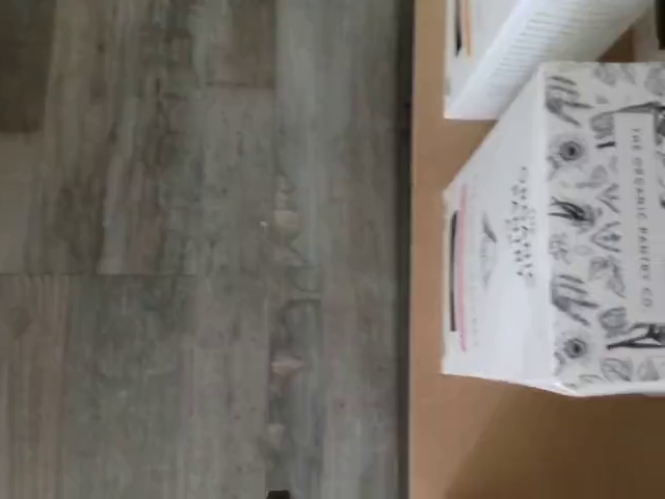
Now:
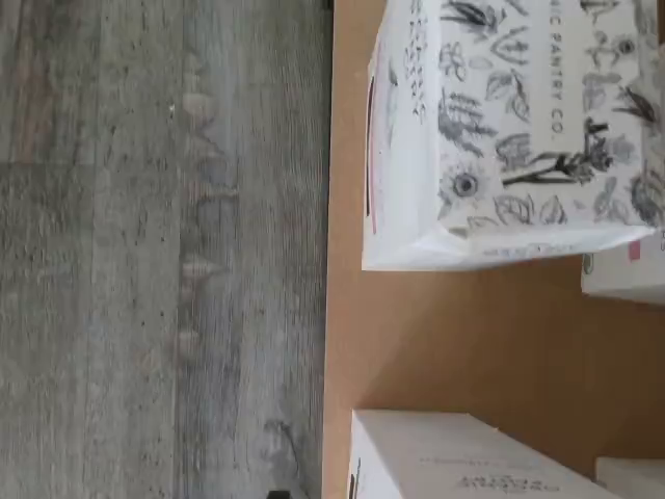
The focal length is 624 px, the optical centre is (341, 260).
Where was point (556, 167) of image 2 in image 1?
[648, 335]
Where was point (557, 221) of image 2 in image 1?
[651, 379]
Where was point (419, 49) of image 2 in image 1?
[525, 228]
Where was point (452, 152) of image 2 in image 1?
[563, 321]
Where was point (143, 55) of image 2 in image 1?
[239, 178]
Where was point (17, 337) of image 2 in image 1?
[126, 430]
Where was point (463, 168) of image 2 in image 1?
[574, 334]
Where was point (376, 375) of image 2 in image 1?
[457, 472]
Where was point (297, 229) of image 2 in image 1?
[373, 329]
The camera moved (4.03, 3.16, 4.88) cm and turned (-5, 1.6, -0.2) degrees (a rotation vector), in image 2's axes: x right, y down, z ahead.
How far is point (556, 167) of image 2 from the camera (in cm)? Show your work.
Same point in image 1: (648, 335)
Lens distortion: small
With the camera's turn undone = (648, 335) rotated by (5, -1.6, 0.2) degrees = (625, 281)
Disparity in y = 281 − 167 = 114 px
Pixels from centre = 281 − 260 = 21 px
Depth = (focal length × move down − pixels from centre × move ahead) / disparity = (624 × 3.16 − 21 × 4.88) / 114 = (1971.84 − 102.48) / 114 = 1869.36 / 114 = 16.4 cm
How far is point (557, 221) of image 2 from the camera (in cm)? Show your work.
Same point in image 1: (651, 379)
Lens distortion: small
With the camera's turn undone = (651, 379) rotated by (5, -1.6, 0.2) degrees = (626, 323)
Disparity in y = 323 − 221 = 102 px
Pixels from centre = 323 − 260 = 63 px
Depth = (focal length × move down − pixels from centre × move ahead) / disparity = (624 × 3.16 − 63 × 4.88) / 102 = (1971.84 − 307.44) / 102 = 1664.4 / 102 = 16.3 cm
